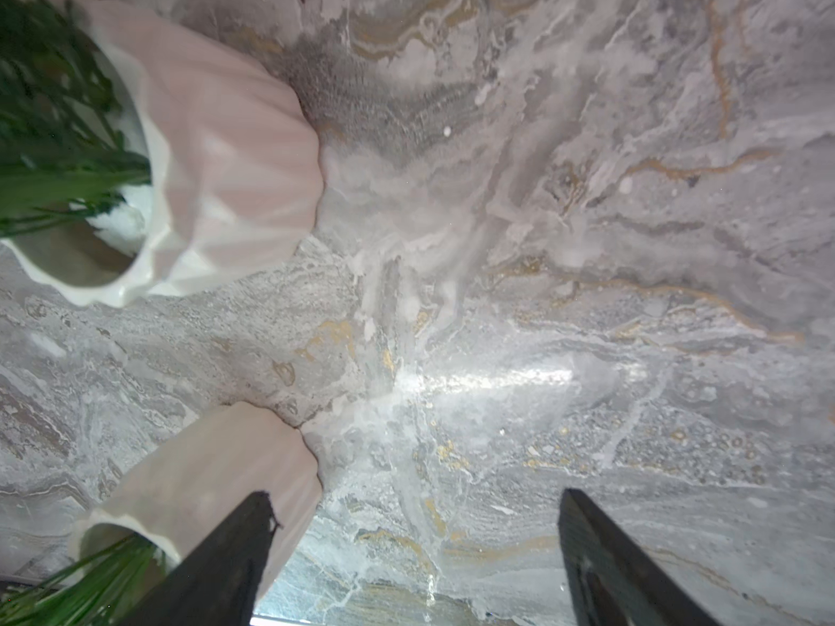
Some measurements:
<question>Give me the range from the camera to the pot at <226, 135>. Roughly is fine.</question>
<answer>4 inches.</answer>
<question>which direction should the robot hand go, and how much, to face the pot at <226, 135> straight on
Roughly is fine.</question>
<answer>2 inches left and 3 inches up.</answer>
